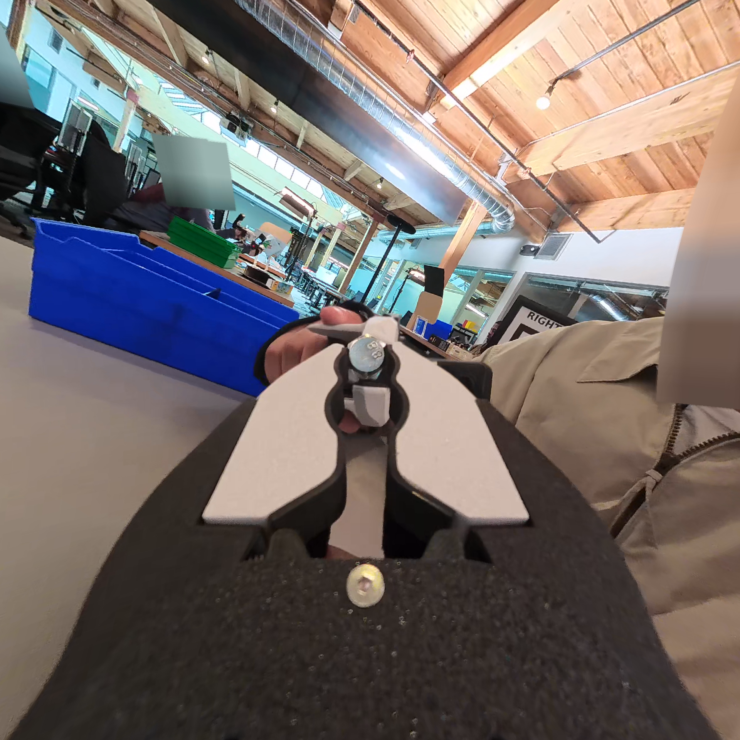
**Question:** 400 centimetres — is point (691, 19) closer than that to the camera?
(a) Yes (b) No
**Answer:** a

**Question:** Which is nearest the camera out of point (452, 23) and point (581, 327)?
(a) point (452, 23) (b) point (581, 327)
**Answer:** b

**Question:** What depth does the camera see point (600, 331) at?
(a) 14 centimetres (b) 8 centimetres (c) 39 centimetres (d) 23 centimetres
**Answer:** c

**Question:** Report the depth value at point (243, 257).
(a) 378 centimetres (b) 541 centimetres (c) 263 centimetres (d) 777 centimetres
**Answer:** c

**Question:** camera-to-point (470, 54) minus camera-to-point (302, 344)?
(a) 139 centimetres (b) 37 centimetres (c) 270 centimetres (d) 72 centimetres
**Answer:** c

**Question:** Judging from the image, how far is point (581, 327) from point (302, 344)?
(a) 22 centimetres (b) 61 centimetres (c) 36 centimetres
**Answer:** c

